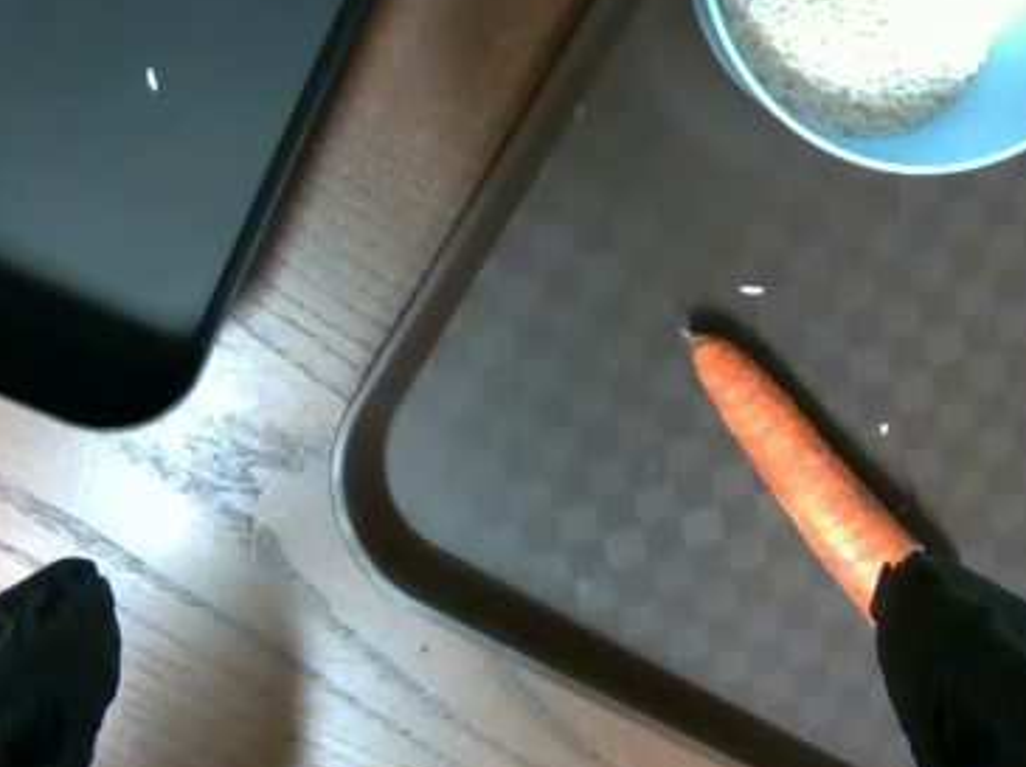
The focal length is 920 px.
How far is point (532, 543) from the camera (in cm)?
28.4
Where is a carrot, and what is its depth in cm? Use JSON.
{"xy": [855, 535], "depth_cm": 26.7}
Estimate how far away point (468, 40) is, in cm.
26.0
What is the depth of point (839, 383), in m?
0.28
